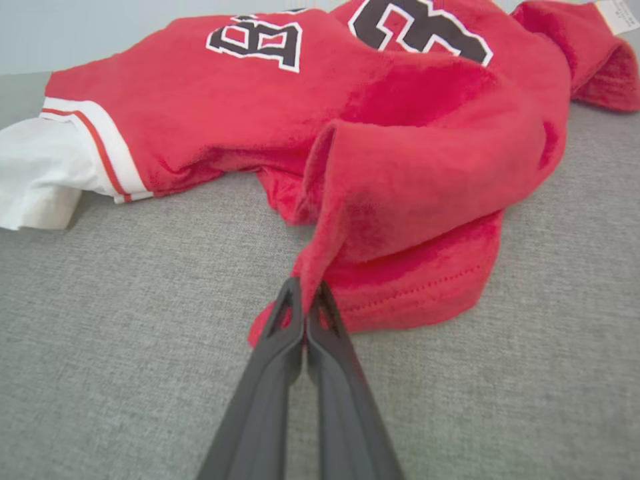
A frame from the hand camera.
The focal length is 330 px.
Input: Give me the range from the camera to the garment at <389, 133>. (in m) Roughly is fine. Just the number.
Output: 0.10
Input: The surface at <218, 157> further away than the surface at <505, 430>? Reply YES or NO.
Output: YES.
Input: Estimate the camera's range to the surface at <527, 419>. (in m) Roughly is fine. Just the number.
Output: 0.10
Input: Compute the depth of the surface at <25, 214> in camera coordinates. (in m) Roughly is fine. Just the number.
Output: 0.14
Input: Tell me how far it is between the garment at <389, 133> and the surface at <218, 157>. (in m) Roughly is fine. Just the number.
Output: 0.09
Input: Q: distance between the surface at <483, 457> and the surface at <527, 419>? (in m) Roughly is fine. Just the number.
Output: 0.02
